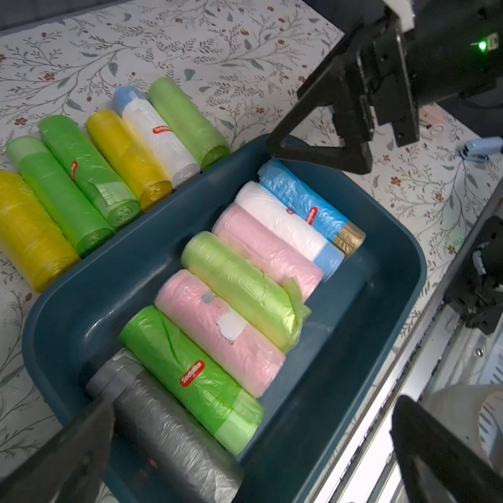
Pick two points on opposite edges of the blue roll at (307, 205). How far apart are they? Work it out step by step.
Real size: about 15.0 cm
Endpoints: (262, 166), (357, 247)
Size in the image = sqrt((357 - 262)^2 + (247 - 166)^2) = 125 px
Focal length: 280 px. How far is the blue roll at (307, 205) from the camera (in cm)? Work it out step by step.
Distance from the camera = focal length * real size / size in the image = 280 * 15.0 / 125 = 33.6 cm
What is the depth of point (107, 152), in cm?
33.6
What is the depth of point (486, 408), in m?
0.324
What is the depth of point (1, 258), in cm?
29.9
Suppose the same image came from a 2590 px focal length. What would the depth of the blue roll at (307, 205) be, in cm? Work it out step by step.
Distance from the camera = focal length * real size / size in the image = 2590 * 15.0 / 125 = 310.8 cm
